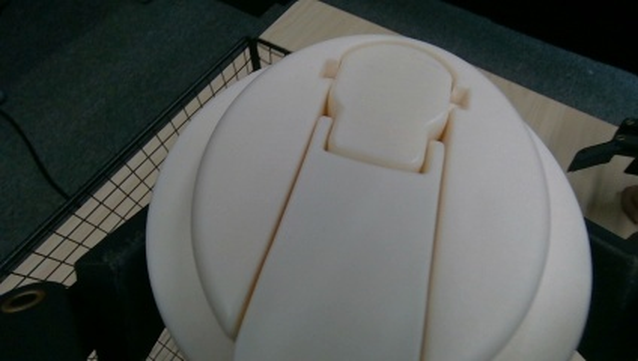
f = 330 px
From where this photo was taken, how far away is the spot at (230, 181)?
Approx. 64 millimetres.
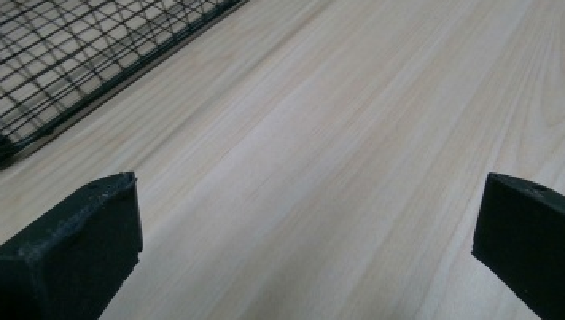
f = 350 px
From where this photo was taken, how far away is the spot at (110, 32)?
Approx. 233 millimetres.
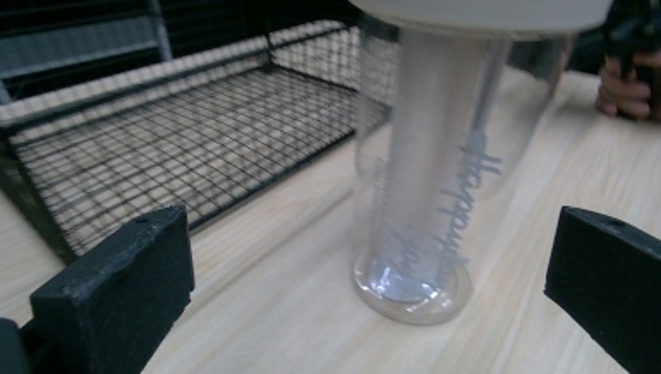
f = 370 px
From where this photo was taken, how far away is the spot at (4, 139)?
Approx. 149 millimetres.
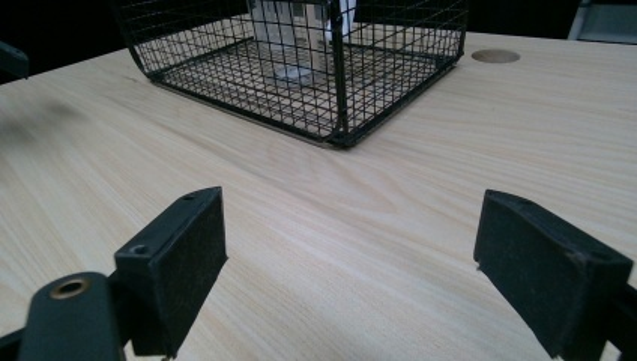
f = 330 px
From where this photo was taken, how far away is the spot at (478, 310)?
Approx. 138 millimetres.
